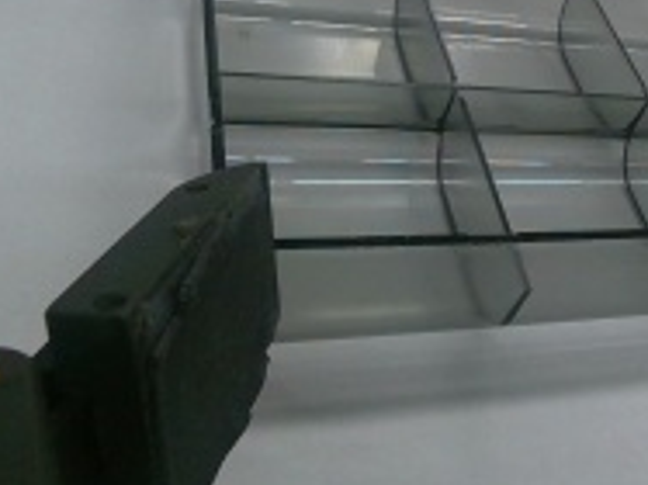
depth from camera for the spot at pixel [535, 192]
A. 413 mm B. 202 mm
B. 202 mm
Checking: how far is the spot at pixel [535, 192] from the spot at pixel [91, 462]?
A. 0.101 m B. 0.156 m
B. 0.156 m
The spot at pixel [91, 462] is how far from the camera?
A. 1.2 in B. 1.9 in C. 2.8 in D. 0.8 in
C. 2.8 in
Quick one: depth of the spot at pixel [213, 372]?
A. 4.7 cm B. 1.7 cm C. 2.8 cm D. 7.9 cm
D. 7.9 cm
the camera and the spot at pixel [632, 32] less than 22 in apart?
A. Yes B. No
A. Yes
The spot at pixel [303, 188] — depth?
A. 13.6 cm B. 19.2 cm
B. 19.2 cm
